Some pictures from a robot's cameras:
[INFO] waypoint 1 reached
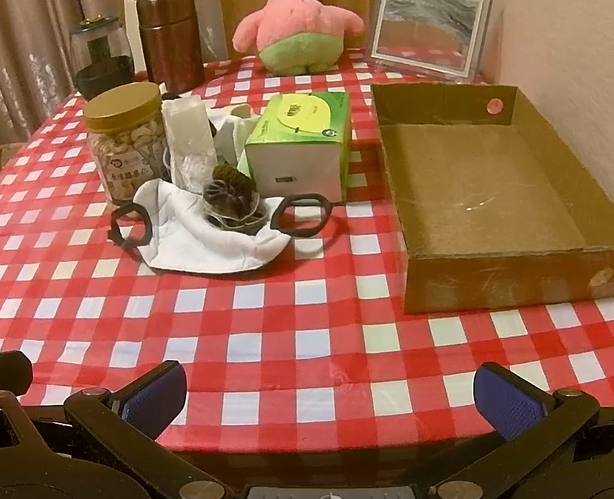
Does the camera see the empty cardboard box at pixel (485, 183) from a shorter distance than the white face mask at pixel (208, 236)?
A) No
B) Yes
A
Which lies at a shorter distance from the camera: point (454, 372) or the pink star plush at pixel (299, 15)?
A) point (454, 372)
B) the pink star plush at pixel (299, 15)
A
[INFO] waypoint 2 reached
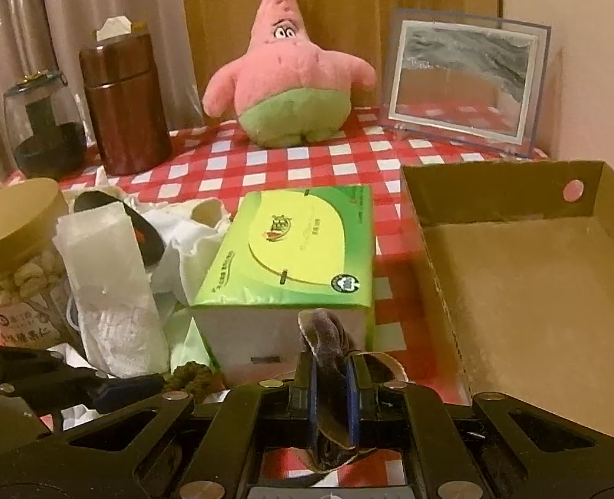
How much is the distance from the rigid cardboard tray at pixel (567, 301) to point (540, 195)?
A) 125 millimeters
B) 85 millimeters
A
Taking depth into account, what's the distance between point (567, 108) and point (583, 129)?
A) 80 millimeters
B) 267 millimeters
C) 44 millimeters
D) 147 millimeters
C
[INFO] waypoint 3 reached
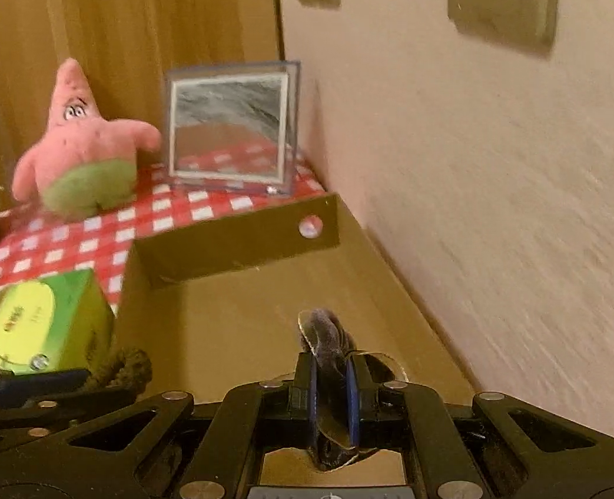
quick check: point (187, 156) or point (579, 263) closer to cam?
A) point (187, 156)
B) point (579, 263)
B
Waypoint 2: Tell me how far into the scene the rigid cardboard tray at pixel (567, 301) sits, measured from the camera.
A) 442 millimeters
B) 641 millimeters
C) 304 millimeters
C
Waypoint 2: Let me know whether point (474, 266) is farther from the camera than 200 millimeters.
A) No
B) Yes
B
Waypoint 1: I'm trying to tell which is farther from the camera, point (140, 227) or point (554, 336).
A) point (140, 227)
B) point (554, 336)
A
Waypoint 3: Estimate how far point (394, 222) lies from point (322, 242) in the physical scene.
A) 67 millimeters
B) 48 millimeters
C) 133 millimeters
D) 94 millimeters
D
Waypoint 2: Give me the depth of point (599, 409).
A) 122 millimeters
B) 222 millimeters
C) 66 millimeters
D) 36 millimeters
B
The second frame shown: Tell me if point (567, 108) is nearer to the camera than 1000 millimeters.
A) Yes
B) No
A
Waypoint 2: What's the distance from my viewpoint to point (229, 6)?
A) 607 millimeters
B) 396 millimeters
A
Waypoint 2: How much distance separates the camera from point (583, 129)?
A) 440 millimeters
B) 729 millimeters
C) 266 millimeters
A
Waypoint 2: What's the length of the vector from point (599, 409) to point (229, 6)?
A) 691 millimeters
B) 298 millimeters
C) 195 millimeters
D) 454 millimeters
A
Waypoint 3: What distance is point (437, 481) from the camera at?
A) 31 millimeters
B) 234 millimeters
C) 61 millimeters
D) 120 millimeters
C
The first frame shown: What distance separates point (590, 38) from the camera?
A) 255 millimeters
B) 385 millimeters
B
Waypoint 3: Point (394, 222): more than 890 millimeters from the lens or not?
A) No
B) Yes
A
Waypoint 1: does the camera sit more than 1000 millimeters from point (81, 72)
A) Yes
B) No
B
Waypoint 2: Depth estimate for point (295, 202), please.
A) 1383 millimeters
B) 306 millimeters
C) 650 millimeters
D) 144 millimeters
B
